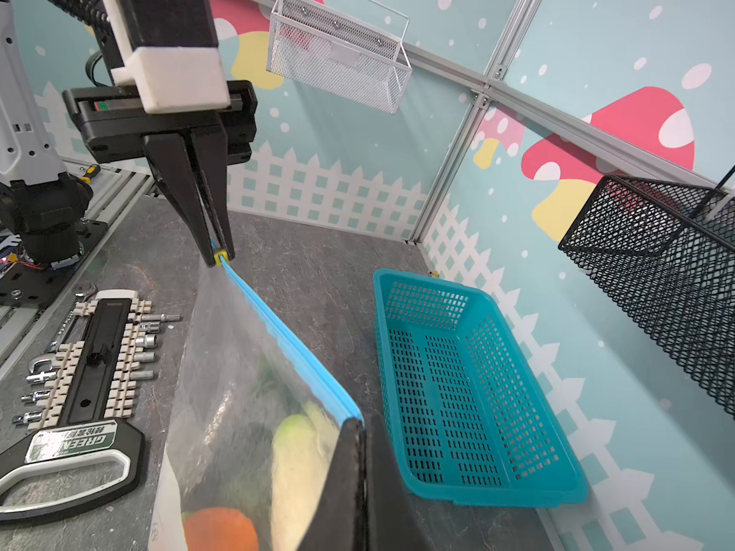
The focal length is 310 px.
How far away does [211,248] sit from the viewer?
20.5cm

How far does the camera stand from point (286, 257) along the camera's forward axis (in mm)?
691

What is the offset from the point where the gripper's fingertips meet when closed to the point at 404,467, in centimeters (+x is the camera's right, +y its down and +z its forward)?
(4.2, 14.8, 24.8)

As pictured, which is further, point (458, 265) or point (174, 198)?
point (458, 265)

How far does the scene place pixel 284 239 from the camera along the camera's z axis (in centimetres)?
73.1

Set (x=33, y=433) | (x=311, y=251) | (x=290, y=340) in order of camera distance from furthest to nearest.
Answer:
(x=311, y=251), (x=33, y=433), (x=290, y=340)

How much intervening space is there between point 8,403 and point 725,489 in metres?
0.785

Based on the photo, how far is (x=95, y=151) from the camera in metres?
0.174

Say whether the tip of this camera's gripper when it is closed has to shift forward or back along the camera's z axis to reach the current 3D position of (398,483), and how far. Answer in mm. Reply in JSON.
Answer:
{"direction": "back", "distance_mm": 27}

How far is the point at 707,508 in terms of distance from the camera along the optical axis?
0.340 m

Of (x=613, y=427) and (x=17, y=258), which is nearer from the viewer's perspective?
(x=613, y=427)

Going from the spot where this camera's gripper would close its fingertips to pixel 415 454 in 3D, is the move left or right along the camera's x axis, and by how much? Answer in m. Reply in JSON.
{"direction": "right", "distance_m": 0.073}

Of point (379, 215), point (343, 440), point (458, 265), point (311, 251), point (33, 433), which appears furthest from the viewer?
point (379, 215)

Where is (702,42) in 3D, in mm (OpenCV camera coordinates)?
(426, -278, 388)

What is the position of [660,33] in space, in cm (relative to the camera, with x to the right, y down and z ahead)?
(41.6, -32.3, 43.1)

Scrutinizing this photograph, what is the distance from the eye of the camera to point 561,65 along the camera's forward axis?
57.5 cm

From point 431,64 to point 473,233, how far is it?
37.3 centimetres

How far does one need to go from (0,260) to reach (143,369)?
0.290m

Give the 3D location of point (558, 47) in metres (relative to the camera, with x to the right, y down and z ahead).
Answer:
(0.368, -0.413, 0.585)

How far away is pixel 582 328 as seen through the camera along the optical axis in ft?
1.589

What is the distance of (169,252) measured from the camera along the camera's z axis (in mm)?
591

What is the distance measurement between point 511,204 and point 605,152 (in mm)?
211

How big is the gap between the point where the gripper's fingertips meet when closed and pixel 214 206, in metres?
0.169

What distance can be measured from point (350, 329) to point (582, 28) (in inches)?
26.15

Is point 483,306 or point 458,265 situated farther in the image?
point 458,265

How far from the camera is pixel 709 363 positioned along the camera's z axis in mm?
229

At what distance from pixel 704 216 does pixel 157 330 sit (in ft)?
2.325
